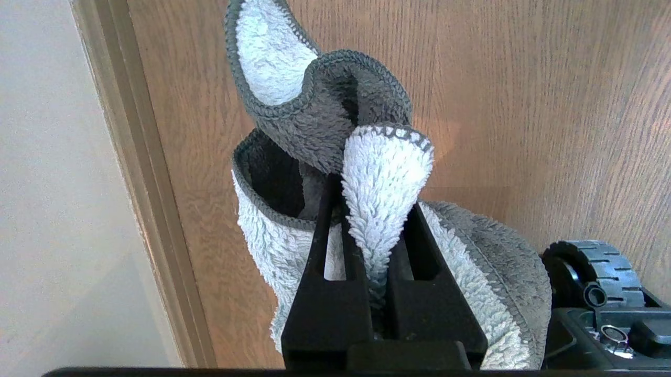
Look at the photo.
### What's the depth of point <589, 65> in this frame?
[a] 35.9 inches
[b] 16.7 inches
b

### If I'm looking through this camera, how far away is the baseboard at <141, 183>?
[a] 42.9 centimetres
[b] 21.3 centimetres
a

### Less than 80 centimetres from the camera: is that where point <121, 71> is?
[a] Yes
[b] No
a

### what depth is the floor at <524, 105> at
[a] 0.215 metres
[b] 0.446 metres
b

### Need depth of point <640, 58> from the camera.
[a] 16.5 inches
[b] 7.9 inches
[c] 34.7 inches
a

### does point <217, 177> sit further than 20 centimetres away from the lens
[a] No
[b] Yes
b

